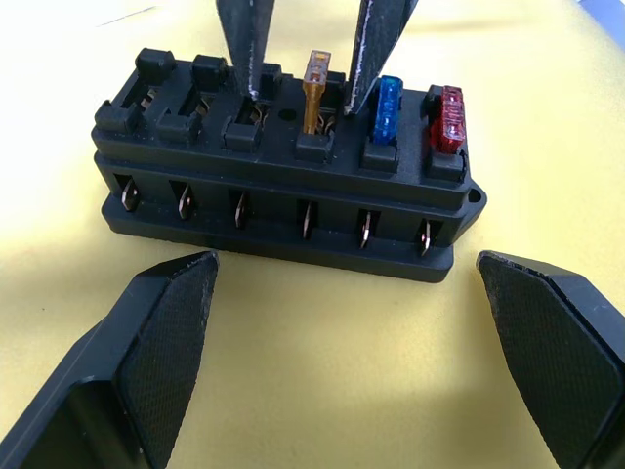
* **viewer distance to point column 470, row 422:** 85 mm
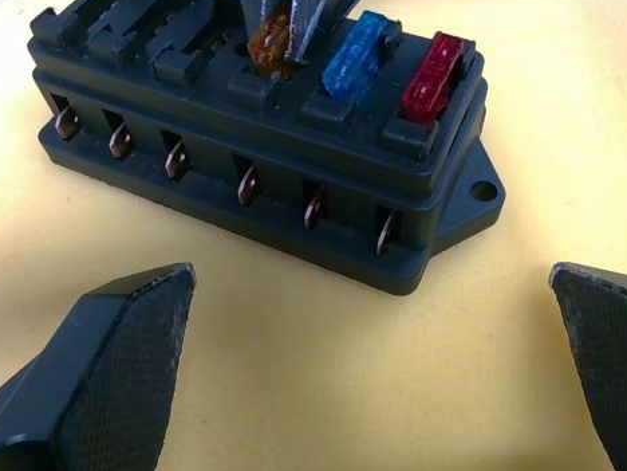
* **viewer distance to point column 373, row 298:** 113 mm
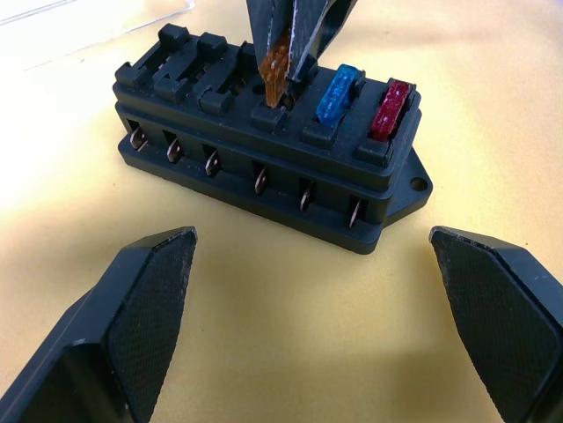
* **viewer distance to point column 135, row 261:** 71 mm
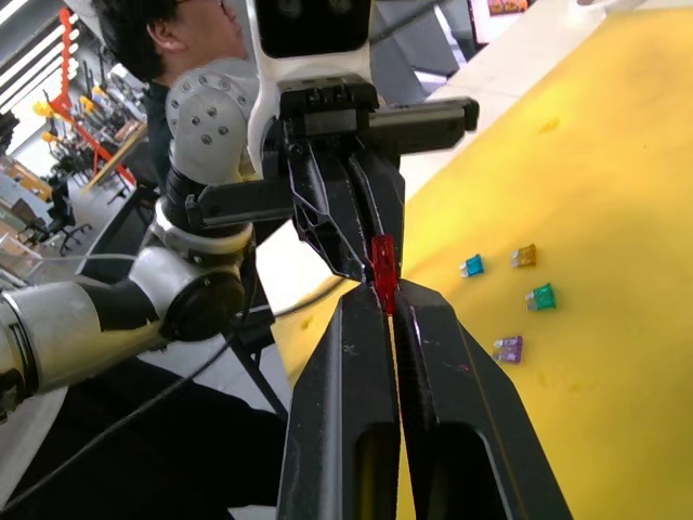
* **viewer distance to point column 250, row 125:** 187 mm
